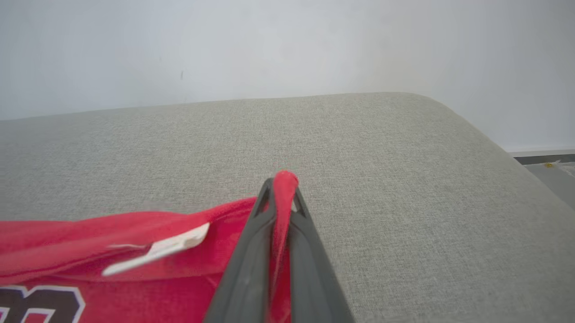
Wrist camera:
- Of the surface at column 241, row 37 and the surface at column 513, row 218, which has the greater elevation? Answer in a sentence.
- It's the surface at column 241, row 37.
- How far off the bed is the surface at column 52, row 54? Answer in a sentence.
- Its height is 2.2cm.
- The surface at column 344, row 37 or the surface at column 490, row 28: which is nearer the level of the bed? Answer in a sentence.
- The surface at column 344, row 37 is lower.
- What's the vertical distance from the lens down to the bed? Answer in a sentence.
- The camera is at 15.0cm.
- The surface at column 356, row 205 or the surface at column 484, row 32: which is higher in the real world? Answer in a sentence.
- The surface at column 484, row 32 is higher.
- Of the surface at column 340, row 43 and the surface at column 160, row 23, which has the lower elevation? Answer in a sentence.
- The surface at column 340, row 43 is lower.
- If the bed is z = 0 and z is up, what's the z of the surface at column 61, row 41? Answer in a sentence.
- Its height is 4.6cm.
